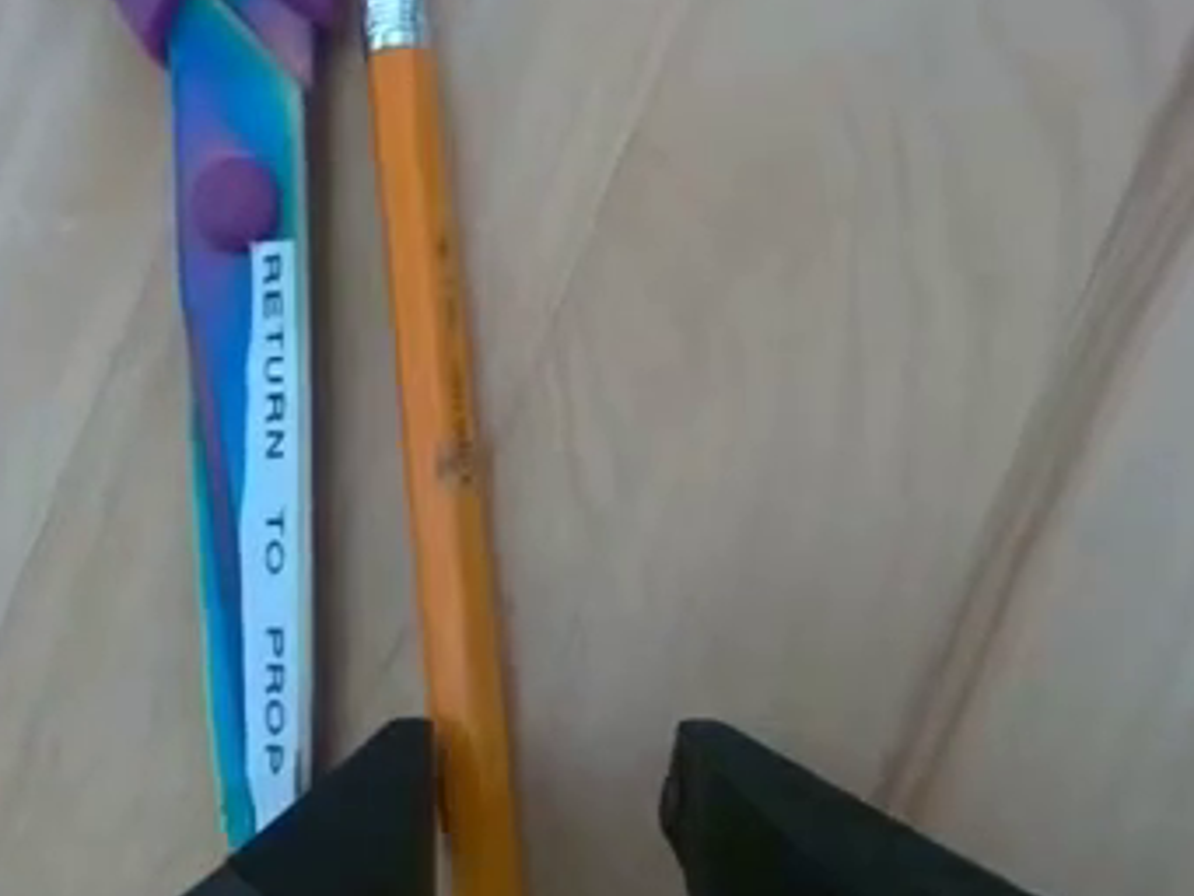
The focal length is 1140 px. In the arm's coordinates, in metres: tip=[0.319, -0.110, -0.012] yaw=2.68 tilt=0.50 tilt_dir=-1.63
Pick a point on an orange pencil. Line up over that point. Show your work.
Orange pencil: at (449, 537)
Spot straight below the gripper: (568, 773)
Error right in the picture ≈ -0.012 m
Error up in the picture ≈ 0.023 m
Picture right, in the arm's axes = (cos(yaw), sin(yaw)) = (cos(2.68), sin(2.68)) = (-0.895, 0.445)
Picture up, in the arm's axes = (-sin(yaw), cos(yaw)) = (-0.445, -0.895)
Move = error right × picture right + error up × picture up = -0.012 × (-0.895, 0.445) + 0.023 × (-0.445, -0.895) = (0.001, -0.026) m
New position = tip + move = (0.319, -0.110) + (0.001, -0.026) = (0.320, -0.136) m
Length of the move = √(0.001² + (-0.026)²) = 0.026 m
Already lined up (within 0.02 m)? 0.026 ≥ 0.02, so no
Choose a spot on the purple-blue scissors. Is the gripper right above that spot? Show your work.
Purple-blue scissors: at (239, 463)
Spot straight below the gripper: (568, 773)
Error right in the picture ≈ -0.033 m
Error up in the picture ≈ 0.030 m
Picture right, in the arm's axes = (cos(yaw), sin(yaw)) = (cos(2.68), sin(2.68)) = (-0.895, 0.445)
Picture up, in the arm's axes = (-sin(yaw), cos(yaw)) = (-0.445, -0.895)
Move = error right × picture right + error up × picture up = -0.033 × (-0.895, 0.445) + 0.030 × (-0.445, -0.895) = (0.016, -0.042) m
New position = tip + move = (0.319, -0.110) + (0.016, -0.042) = (0.335, -0.152) m
Length of the move = √(0.016² + (-0.042)²) = 0.045 m
Lined up (within 0.02 m)? 0.045 ≥ 0.02, so no
